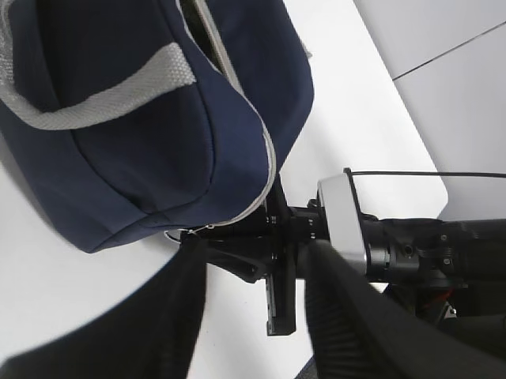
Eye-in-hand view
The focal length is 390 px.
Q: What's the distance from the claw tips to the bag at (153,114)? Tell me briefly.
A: It's 4.4 inches.
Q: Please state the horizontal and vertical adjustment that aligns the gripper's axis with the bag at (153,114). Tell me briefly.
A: Move the gripper 2.1 inches left and 1.2 inches up.
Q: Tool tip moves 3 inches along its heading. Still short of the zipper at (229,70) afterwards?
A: yes
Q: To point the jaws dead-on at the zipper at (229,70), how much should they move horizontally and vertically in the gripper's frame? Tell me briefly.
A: 0.8 inches left and 1.8 inches up, then it's aligned.
